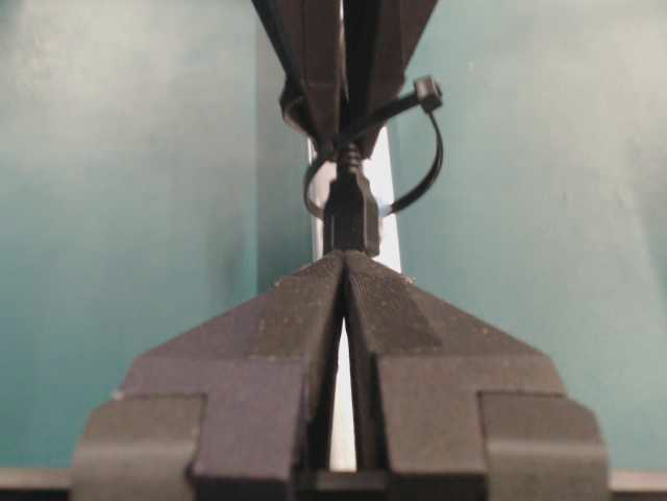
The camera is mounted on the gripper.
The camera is 0.238 metres above the table.
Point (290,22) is 0.099 metres above the table.
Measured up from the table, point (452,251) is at 0.000 metres.
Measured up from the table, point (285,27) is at 0.098 metres.
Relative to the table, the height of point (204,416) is 0.176 metres.
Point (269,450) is 0.179 metres above the table.
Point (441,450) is 0.180 metres above the table.
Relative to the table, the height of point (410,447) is 0.179 metres.
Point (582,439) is 0.181 metres above the table.
